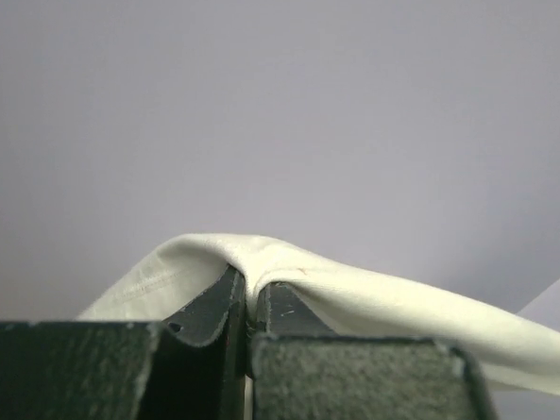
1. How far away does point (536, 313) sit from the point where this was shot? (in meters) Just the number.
0.814
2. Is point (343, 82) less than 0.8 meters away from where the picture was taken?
yes
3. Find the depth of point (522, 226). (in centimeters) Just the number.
64.3
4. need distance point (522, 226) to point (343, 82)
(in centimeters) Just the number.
46.5
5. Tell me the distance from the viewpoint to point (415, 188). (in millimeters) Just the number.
517
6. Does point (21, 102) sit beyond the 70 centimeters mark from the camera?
no
